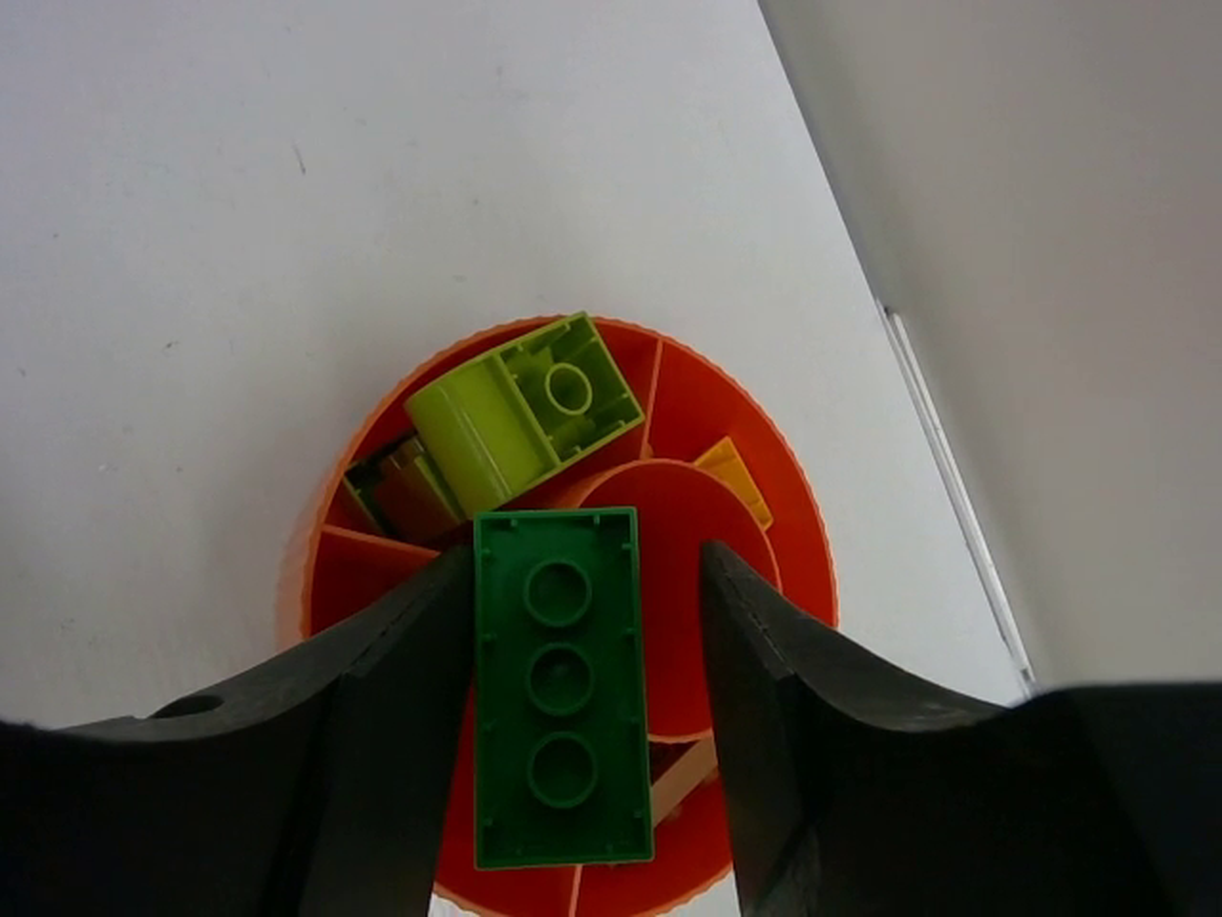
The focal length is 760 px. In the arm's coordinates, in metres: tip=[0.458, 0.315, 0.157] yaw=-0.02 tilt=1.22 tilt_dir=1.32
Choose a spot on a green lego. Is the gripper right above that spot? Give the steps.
Green lego: pixel (562, 744)
Spot straight below the gripper: (588, 561)
Offset right in the picture ≈ -0.006 m
Offset up in the picture ≈ -0.034 m
Picture right, in the arm's axes = (cos(yaw), sin(yaw)) = (cos(-0.02), sin(-0.02)) = (1.000, -0.020)
Picture up, in the arm's axes = (-sin(yaw), cos(yaw)) = (0.020, 1.000)
Move = offset right × picture right + offset up × picture up = -0.006 × (1.000, -0.020) + (-0.034) × (0.020, 1.000) = (-0.007, -0.034) m
Target = tip + move = (0.458, 0.315) + (-0.007, -0.034) = (0.451, 0.281) m
Length of the move = √((-0.007)² + (-0.034)²) = 0.035 m
Lined up (within 0.02 m)? 0.035 ≥ 0.02, so no
